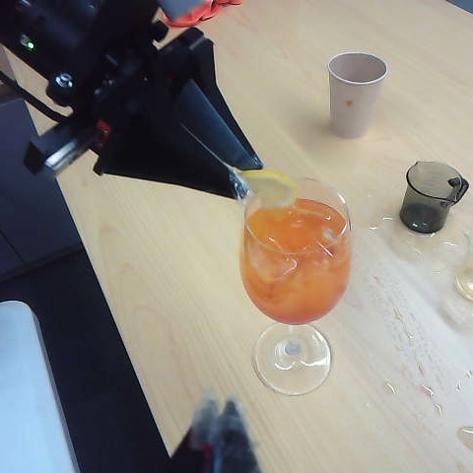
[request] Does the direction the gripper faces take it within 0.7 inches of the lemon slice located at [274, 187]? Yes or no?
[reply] no
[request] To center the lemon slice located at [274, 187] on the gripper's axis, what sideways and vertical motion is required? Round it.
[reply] right by 1 centimeter and down by 4 centimeters
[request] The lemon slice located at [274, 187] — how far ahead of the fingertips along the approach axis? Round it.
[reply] 19 centimeters
